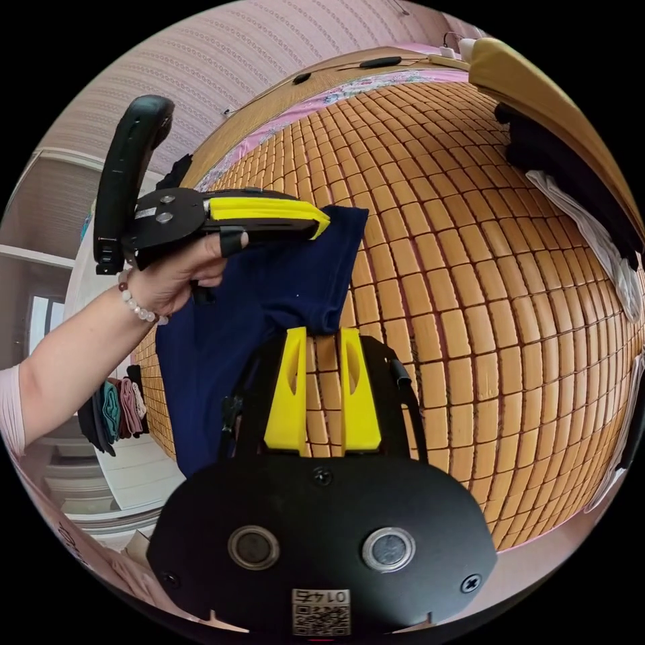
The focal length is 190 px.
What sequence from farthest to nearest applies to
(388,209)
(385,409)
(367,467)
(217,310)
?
(217,310) > (388,209) > (385,409) > (367,467)

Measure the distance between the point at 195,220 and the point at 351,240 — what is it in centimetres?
12.2

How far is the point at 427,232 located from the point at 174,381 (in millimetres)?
452

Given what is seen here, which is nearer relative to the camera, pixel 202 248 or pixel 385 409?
pixel 385 409

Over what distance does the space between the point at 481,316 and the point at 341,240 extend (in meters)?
0.127

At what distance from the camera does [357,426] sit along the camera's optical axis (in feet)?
0.207

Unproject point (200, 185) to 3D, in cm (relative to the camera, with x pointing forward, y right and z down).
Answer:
(39.8, -37.3, -43.7)

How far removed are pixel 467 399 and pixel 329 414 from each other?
0.105m

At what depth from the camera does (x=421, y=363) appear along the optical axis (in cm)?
11.8

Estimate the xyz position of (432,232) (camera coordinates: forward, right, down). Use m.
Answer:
(0.121, 0.085, -0.076)

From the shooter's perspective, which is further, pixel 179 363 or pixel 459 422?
pixel 179 363

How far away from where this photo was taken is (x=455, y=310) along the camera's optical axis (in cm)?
11.0

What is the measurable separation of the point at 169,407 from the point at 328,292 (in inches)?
16.63

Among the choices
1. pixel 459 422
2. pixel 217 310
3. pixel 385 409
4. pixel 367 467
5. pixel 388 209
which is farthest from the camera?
pixel 217 310

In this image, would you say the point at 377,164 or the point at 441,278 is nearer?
the point at 441,278

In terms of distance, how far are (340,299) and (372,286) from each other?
0.088 ft

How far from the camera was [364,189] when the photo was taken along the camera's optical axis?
151 mm

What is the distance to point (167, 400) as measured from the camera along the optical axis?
1.031 ft

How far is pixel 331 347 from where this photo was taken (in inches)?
5.91

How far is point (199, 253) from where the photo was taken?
105mm

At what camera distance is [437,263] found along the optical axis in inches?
4.68

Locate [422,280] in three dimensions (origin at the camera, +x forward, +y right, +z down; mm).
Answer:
(123, 72, -36)

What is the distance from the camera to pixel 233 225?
106 mm
